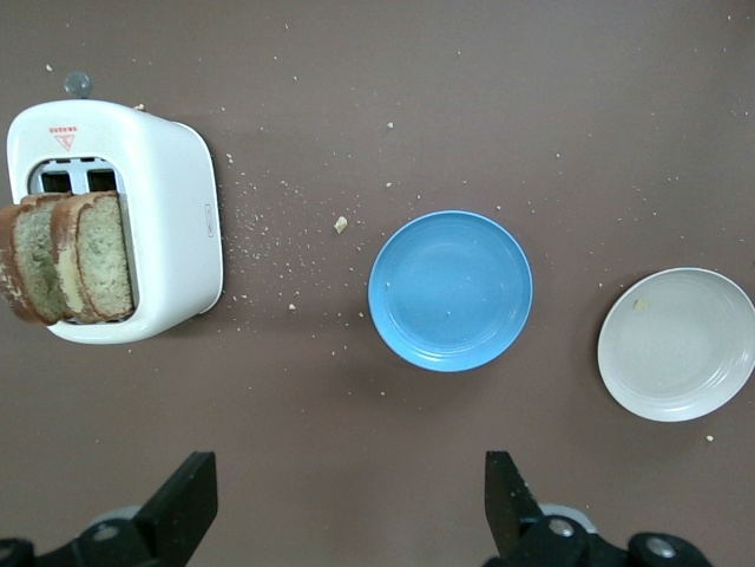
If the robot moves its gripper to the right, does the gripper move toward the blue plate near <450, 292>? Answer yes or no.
Yes
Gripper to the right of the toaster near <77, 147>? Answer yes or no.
Yes
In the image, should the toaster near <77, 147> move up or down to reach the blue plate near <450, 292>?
Down
